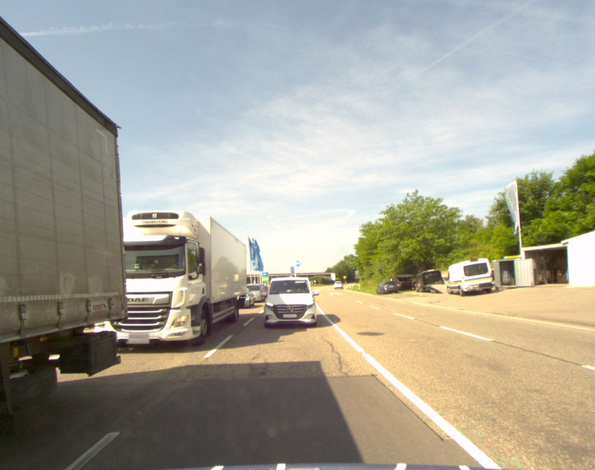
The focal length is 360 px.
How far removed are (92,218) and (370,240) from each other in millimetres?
61301

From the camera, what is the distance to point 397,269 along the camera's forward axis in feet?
160

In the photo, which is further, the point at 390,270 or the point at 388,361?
the point at 390,270

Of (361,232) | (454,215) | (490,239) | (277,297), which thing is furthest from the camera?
(361,232)

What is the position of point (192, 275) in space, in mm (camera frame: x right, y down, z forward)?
(-2749, 1056, 8991)

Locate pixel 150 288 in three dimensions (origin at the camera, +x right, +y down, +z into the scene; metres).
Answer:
(-3.44, 1.24, 8.03)

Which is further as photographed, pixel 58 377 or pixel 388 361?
pixel 388 361

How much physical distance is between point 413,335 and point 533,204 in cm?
2943

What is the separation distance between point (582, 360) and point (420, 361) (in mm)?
3384

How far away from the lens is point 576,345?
9213mm

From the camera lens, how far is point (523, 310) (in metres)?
17.5

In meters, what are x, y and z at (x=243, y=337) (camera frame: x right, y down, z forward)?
(-1.80, 3.31, 11.06)

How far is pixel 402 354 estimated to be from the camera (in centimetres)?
826

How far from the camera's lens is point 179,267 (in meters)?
9.31

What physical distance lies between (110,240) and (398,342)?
792 centimetres

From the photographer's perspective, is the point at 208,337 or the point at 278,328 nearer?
the point at 208,337

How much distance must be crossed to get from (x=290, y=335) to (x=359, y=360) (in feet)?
14.7

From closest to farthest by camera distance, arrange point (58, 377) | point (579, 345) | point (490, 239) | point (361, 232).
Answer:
point (58, 377)
point (579, 345)
point (490, 239)
point (361, 232)

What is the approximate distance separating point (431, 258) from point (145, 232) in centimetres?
4250

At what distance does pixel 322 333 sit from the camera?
478 inches

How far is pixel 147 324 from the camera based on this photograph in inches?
314

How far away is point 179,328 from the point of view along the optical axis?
8.21m

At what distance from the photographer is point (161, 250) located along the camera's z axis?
27.2ft
